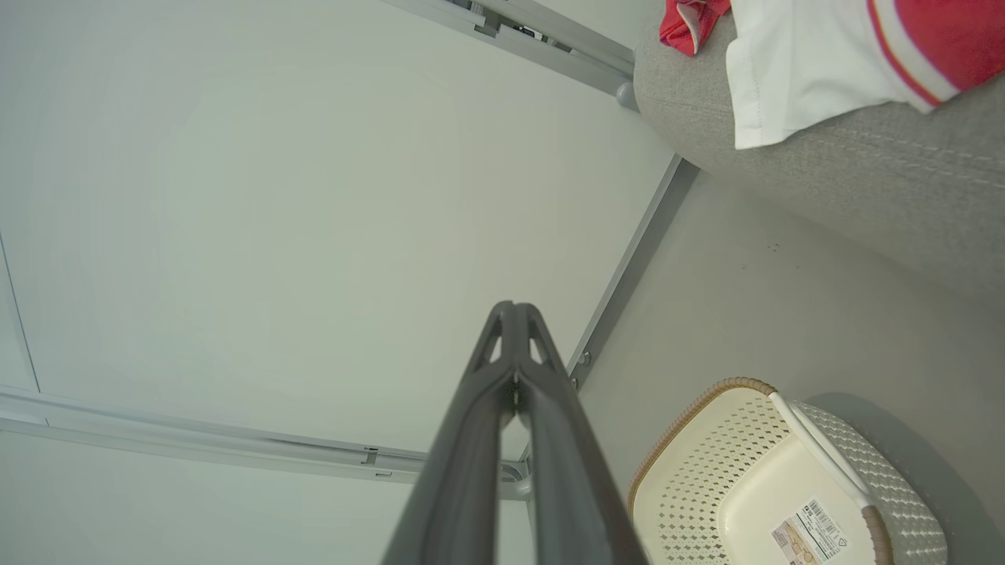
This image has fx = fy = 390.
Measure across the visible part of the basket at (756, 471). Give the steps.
Actual size ≈ 27.3 cm
Opposite edges: (637, 471), (896, 471)
Size in pixels = 896 - 637 = 259 px
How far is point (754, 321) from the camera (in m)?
0.58
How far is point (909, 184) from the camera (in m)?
0.17
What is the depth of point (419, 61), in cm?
61.9
